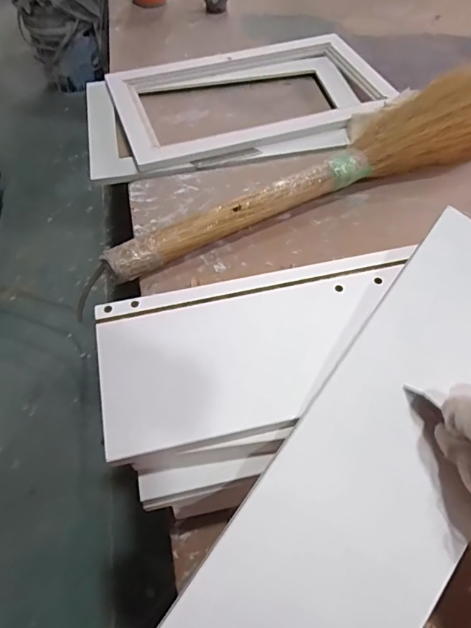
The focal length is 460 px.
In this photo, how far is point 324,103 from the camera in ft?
2.439

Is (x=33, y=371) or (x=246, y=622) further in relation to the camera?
(x=33, y=371)

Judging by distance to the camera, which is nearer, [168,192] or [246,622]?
[246,622]

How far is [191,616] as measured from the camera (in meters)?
0.260

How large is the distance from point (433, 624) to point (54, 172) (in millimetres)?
1848

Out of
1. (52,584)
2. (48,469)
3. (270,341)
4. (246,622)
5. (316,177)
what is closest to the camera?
(246,622)

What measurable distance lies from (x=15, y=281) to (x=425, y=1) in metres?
1.385

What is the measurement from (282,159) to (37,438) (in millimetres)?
1014

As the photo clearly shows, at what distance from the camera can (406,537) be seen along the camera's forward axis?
10.90 inches

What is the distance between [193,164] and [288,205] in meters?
0.168

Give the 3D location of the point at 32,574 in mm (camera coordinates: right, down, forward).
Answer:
(-488, 625, 1106)

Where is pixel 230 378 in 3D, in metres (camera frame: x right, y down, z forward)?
(-0.003, 0.045, 0.321)

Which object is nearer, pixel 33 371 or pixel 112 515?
pixel 112 515

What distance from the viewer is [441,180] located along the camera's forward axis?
623mm

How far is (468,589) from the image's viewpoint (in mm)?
356

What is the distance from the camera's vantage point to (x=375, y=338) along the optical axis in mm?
307

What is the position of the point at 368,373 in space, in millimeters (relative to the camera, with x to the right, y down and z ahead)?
(86, 38, 298)

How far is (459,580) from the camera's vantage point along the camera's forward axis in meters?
0.360

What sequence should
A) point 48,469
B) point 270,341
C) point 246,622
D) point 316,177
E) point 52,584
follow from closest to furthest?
point 246,622 < point 270,341 < point 316,177 < point 52,584 < point 48,469

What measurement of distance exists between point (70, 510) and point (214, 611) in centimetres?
106.5

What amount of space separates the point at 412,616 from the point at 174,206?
498 mm

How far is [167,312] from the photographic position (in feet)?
1.147

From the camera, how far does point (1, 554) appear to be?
112.0 centimetres
